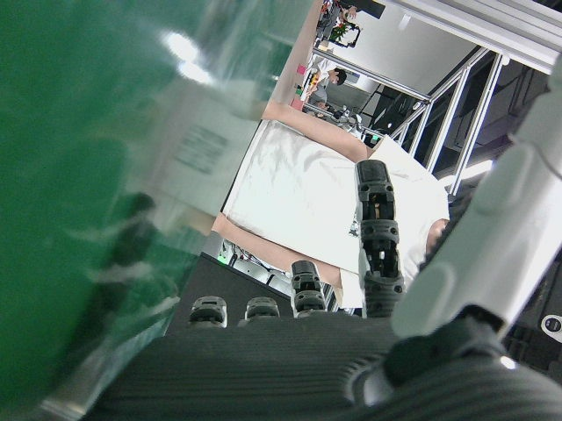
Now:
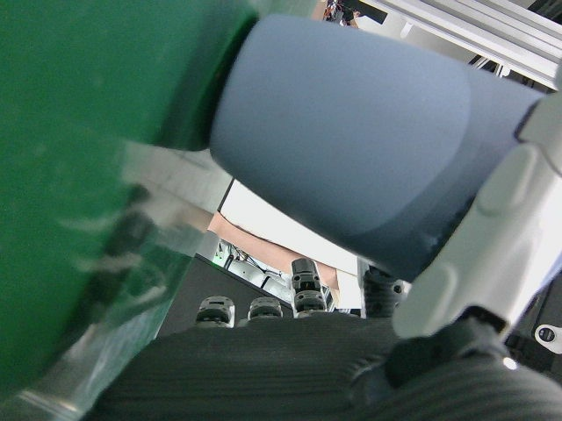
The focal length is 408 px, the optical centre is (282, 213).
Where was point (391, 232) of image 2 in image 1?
moved
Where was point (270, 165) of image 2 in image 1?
moved
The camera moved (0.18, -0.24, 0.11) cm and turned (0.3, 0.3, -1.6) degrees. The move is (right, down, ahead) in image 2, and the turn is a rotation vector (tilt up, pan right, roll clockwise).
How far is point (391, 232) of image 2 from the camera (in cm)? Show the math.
Same point in image 1: it moved, so can't triangulate
Depth by eye ≈ 12.2 cm
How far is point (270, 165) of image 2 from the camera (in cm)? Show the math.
Same point in image 1: it moved, so can't triangulate
Depth by eye ≈ 13.0 cm
